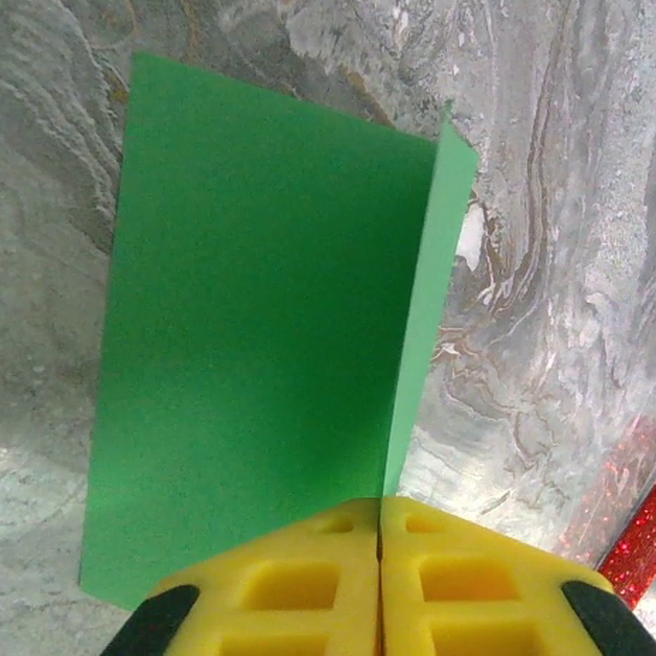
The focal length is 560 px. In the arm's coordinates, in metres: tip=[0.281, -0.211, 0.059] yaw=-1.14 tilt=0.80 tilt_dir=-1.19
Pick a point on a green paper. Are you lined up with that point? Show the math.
Green paper: pixel (249, 345)
Spot straight below the gripper: (282, 455)
Error right in the image: about -0.001 m
Error up in the image: about 0.022 m
Image right, in the arm's axes = (cos(yaw), sin(yaw)) = (cos(-1.14), sin(-1.14)) = (0.418, -0.909)
Image up, in the arm's axes = (-sin(yaw), cos(yaw)) = (0.909, 0.418)
Move = error right * image right + error up * image up = -0.001 * (0.418, -0.909) + 0.022 * (0.909, 0.418) = (0.020, 0.010) m
Target = tip + move = (0.281, -0.211) + (0.020, 0.010) = (0.301, -0.201) m
Distance to move = sqrt(0.020^2 + 0.010^2) = 0.022 m
Lined up (within 0.02 m)? 0.022 >= 0.02, so no
